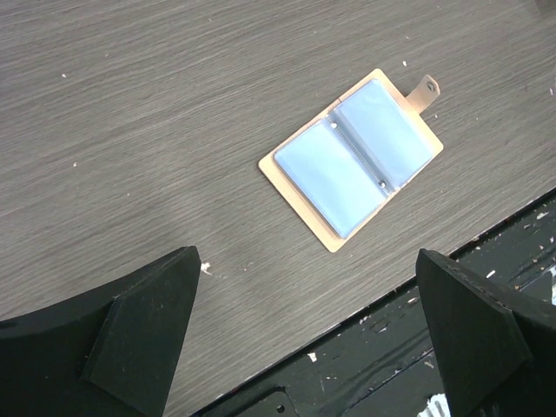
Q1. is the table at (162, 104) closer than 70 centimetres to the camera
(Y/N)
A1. Y.

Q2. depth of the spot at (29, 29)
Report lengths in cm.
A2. 31.5 centimetres.

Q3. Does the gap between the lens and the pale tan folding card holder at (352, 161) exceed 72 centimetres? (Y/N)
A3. N.

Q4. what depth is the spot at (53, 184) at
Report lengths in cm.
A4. 30.4 centimetres.

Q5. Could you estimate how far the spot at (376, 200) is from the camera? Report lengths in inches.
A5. 13.3 inches.

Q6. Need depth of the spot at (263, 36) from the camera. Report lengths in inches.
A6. 13.7 inches.

